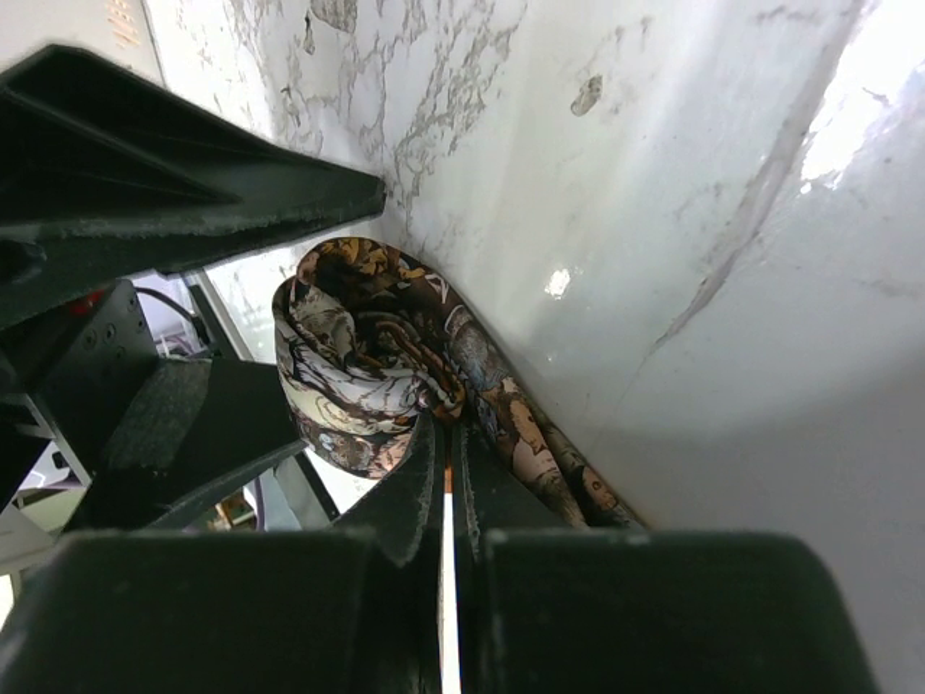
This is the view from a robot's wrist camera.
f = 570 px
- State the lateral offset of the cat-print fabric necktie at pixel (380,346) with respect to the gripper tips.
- Left by 0.7 inches
